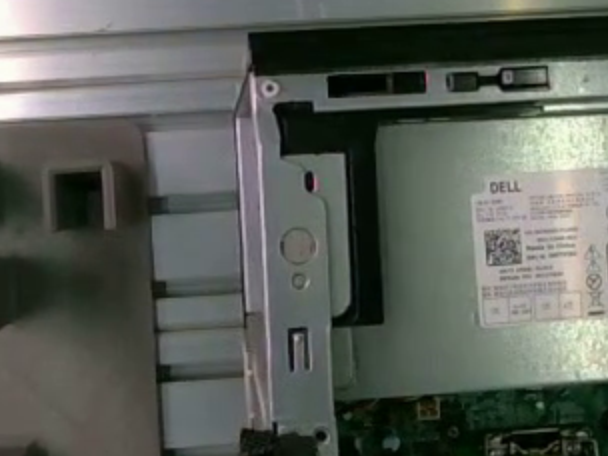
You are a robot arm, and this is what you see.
the spot at pixel (231, 25) depth estimate (metres) = 0.37
the spot at pixel (555, 317) depth estimate (metres) = 0.23
the spot at pixel (65, 129) depth estimate (metres) = 0.36
the spot at pixel (169, 173) depth estimate (metres) = 0.37
the spot at pixel (155, 191) depth estimate (metres) = 0.37
the spot at pixel (67, 59) depth estimate (metres) = 0.36
